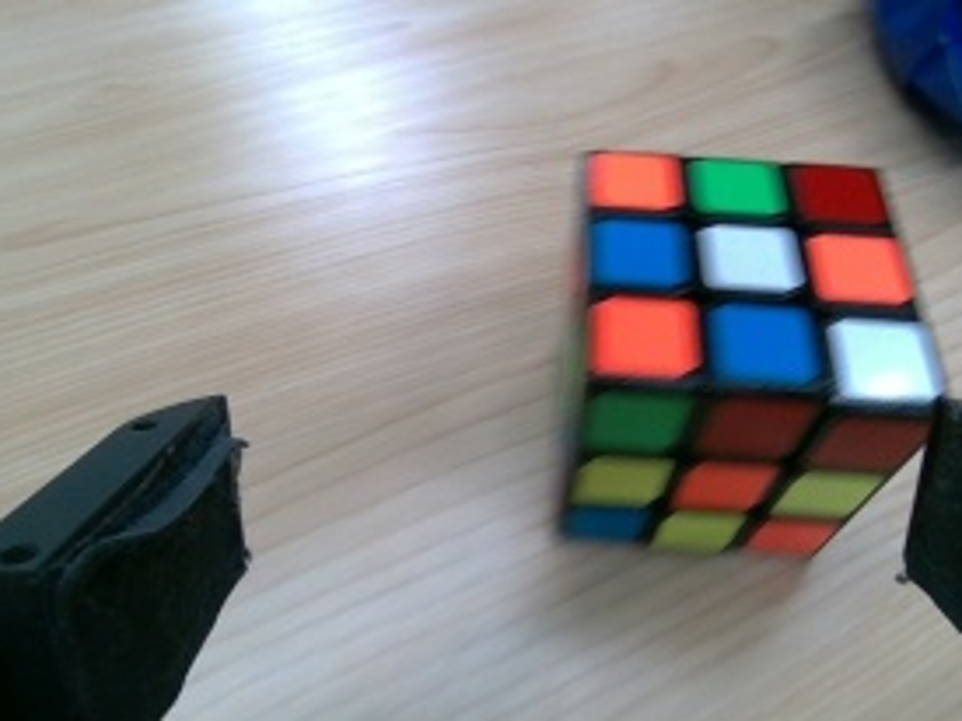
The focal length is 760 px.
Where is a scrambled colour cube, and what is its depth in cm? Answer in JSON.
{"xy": [743, 351], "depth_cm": 10.7}
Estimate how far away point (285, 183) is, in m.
0.219
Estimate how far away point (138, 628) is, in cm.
6.9
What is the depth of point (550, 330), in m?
0.192
